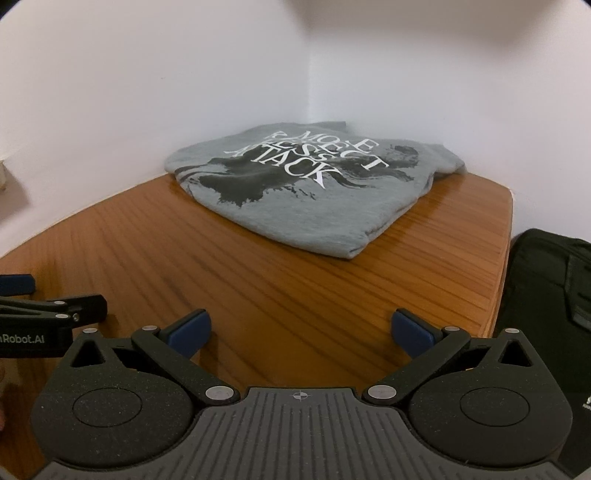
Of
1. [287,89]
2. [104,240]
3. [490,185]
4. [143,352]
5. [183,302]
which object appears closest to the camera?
[143,352]

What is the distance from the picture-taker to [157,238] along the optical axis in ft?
0.736

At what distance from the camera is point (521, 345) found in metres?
0.064

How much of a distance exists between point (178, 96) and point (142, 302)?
0.310 meters

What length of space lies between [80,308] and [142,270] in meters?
0.075

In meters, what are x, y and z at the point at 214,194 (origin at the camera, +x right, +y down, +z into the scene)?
(-0.085, -0.056, 0.268)

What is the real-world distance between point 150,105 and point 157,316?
0.307 meters

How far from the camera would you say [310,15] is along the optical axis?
0.396 meters

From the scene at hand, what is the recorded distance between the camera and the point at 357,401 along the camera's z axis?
0.178ft

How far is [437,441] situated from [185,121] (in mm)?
432

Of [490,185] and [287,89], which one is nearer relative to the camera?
[490,185]

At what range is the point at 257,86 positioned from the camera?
0.409 m

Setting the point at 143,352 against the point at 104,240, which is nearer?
the point at 143,352

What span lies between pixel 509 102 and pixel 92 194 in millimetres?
630

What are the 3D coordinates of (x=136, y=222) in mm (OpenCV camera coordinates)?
(-167, -28, 250)

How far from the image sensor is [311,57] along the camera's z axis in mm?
451

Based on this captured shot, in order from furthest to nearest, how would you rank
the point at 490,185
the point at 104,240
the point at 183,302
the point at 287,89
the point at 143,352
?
the point at 287,89 > the point at 490,185 > the point at 104,240 > the point at 183,302 > the point at 143,352

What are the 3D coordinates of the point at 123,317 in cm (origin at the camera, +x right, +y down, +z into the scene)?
(-11.3, 4.4, 14.9)

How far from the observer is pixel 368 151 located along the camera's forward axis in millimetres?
320

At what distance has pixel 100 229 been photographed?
24.3 centimetres

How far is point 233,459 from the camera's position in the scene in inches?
1.45

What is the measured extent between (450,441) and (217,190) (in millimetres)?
275

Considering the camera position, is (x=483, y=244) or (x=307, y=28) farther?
(x=307, y=28)
